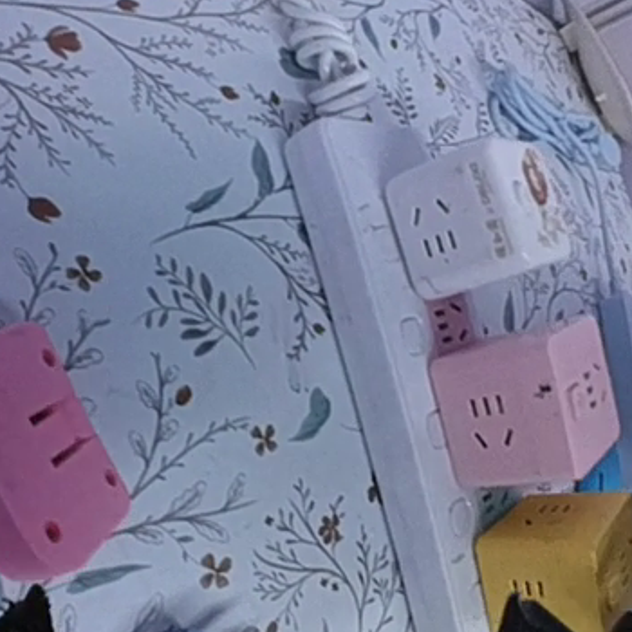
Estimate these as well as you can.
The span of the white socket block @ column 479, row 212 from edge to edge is 5.6 cm.
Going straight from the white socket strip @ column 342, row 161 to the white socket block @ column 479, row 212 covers 6.3 cm.
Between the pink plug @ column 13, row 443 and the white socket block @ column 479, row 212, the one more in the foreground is the pink plug.
